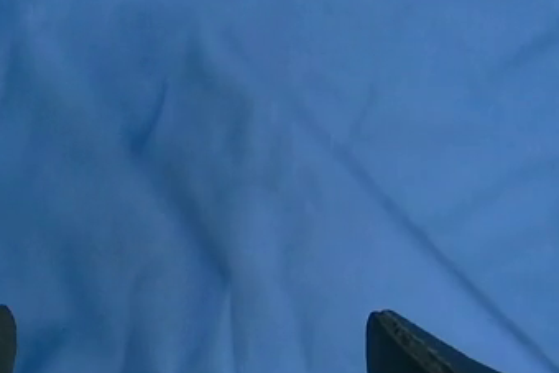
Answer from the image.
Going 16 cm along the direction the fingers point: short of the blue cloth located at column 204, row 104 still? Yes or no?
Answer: No
